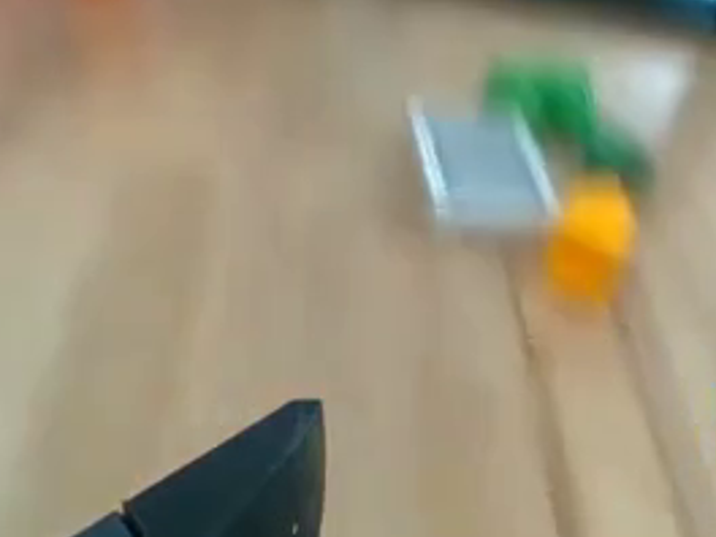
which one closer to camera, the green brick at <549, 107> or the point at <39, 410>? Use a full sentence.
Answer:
Between the green brick at <549, 107> and the point at <39, 410>, the one that comes first in depth is the point at <39, 410>.
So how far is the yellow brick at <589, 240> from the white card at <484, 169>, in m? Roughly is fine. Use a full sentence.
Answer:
The Euclidean distance from the yellow brick at <589, 240> to the white card at <484, 169> measures 0.07 m.
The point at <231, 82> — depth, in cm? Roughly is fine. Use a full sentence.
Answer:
The distance between the lens and the point at <231, 82> is 50 cm.
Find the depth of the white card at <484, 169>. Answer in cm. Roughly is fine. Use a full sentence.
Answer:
In this image, the depth of the white card at <484, 169> is roughly 45 cm.
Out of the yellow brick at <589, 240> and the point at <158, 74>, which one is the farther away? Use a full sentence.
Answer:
Of the yellow brick at <589, 240> and the point at <158, 74>, the more remote from the camera is the point at <158, 74>.
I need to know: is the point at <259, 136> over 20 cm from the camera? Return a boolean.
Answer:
True
